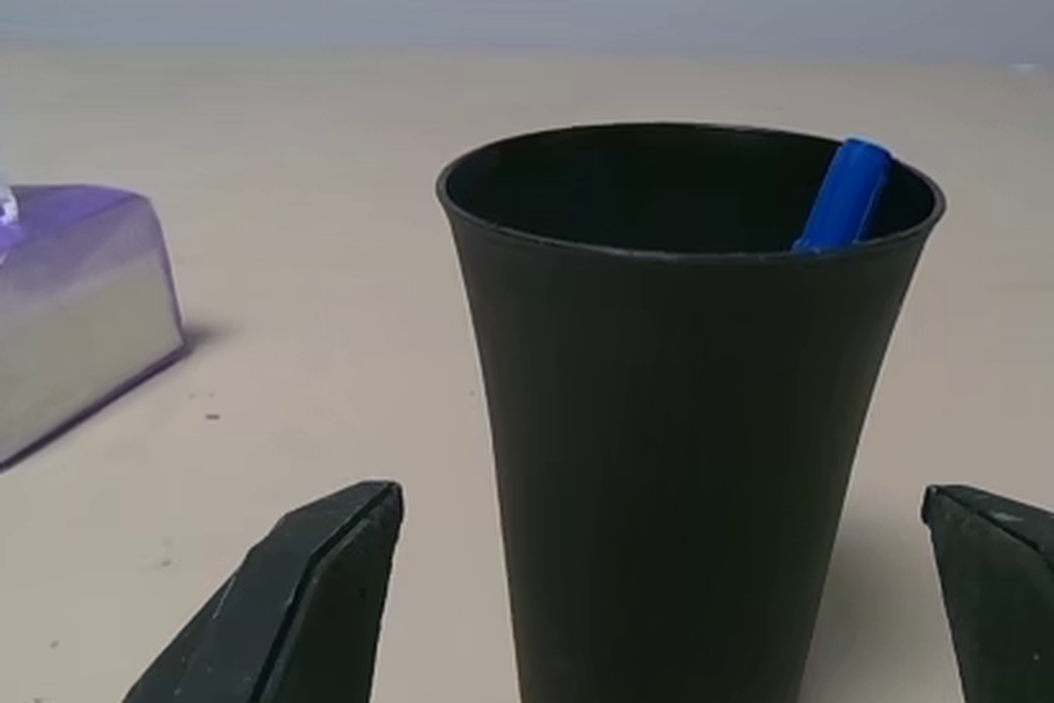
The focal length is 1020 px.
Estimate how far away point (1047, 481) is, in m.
0.310
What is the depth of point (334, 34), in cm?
127.6
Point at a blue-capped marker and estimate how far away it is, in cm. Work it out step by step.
Pixel: (847, 196)
Opposite edges: (818, 189), (874, 214)
Size in the image = √((874 - 818)² + (214 - 189)²) = 61 px
Actual size ≈ 1.1 cm
Distance from the camera = focal length × actual size / size in the image = 1020 × 1.1 / 61 = 18.4 cm
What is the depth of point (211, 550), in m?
0.276
